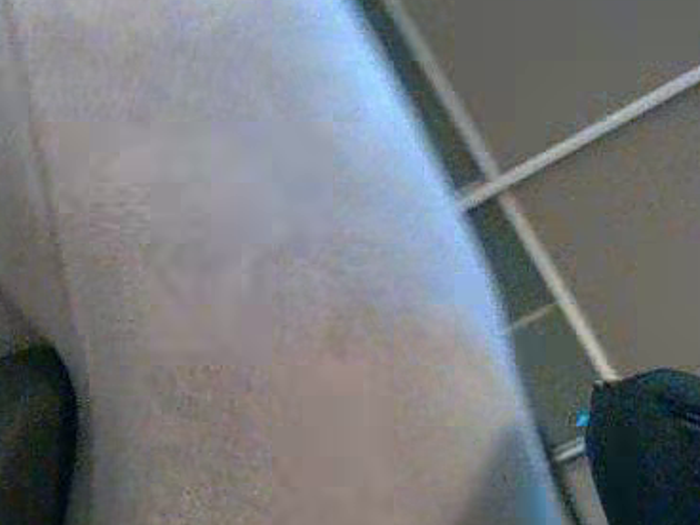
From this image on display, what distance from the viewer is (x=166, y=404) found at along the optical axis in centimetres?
8.1

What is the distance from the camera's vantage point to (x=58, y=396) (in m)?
0.08

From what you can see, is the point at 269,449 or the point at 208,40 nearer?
the point at 269,449

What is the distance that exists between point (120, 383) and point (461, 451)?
39 millimetres

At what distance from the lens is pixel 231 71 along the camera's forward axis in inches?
3.97

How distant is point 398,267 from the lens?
0.322 ft

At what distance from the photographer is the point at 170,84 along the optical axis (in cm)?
9.7

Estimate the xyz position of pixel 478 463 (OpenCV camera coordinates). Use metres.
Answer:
(0.014, 0.023, 0.088)

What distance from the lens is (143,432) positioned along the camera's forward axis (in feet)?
0.26

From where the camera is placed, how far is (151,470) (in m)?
0.08

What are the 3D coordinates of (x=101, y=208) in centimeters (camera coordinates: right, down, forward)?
(-2.8, -0.6, 8.7)

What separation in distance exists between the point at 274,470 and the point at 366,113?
0.177 ft

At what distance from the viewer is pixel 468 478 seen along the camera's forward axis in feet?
0.28

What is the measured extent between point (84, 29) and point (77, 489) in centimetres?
5.6

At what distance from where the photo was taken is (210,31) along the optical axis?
102 mm

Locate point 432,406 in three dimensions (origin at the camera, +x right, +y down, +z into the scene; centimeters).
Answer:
(0.9, 1.7, 8.9)

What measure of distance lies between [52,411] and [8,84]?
4.1 cm

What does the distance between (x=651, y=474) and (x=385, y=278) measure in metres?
0.04

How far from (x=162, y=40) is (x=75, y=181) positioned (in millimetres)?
23
